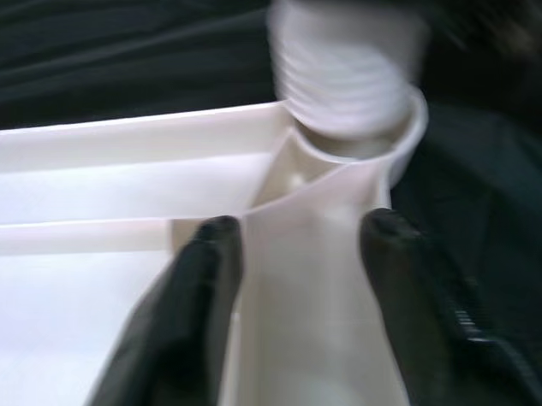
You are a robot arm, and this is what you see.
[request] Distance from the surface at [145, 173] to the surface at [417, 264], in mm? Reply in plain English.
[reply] As the crow flies, the surface at [417, 264] to the surface at [145, 173] is 173 mm.
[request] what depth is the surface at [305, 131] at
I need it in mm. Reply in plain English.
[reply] The distance from the camera to the surface at [305, 131] is 165 mm.
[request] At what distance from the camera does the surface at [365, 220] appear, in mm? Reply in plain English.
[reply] From the viewpoint of this photo, the surface at [365, 220] is 100 mm away.
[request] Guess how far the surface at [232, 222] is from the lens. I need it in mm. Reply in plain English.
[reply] The camera's distance to the surface at [232, 222] comes out to 98 mm.
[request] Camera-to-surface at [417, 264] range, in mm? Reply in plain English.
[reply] The surface at [417, 264] has a depth from the camera of 68 mm.
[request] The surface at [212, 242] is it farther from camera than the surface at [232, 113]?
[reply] No
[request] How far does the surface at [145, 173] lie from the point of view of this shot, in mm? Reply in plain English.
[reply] The camera sees the surface at [145, 173] at a depth of 205 mm.
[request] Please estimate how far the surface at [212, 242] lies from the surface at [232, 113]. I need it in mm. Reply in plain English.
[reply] The vector from the surface at [212, 242] to the surface at [232, 113] has a length of 123 mm.
